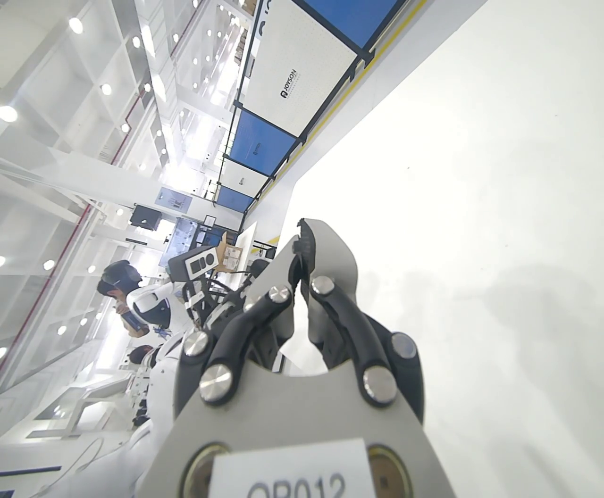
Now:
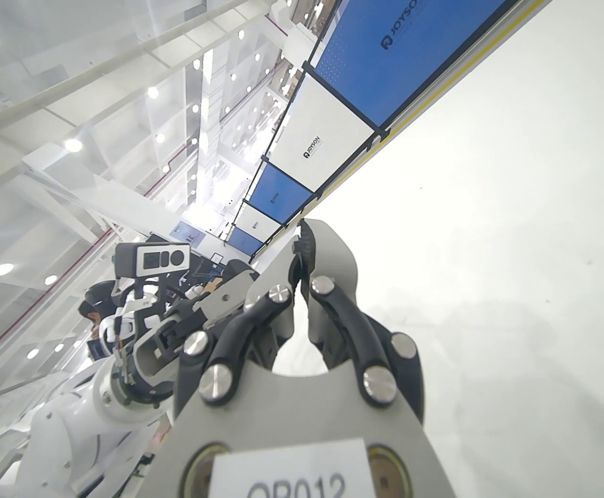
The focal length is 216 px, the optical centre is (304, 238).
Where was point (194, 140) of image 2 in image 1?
[147, 86]
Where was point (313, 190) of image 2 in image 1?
[297, 135]
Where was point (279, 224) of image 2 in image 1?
[266, 177]
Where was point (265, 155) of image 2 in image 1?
[238, 100]
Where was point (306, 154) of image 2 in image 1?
[283, 94]
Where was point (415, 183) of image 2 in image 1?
[407, 164]
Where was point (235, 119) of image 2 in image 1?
[188, 50]
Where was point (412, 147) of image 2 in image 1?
[403, 122]
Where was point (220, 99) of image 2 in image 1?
[163, 24]
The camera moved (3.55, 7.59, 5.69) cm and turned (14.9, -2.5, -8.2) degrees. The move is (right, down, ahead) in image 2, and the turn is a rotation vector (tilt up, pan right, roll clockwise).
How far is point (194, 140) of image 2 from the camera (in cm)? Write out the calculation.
Same point in image 1: (147, 86)
Lens distortion: small
With the camera's turn undone = (147, 86) rotated by (-14.9, 2.5, 8.2) degrees = (197, 145)
Shift in y = 145 - 140 = 5 px, too small to triangulate
Depth by eye ~ 675.5 cm
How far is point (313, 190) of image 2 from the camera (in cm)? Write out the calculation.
Same point in image 1: (297, 135)
Lens distortion: small
With the camera's turn undone = (297, 135) rotated by (-14.9, 2.5, 8.2) degrees = (316, 198)
Shift in y = 198 - 190 = 8 px, too small to triangulate
Depth by eye ~ 325.0 cm
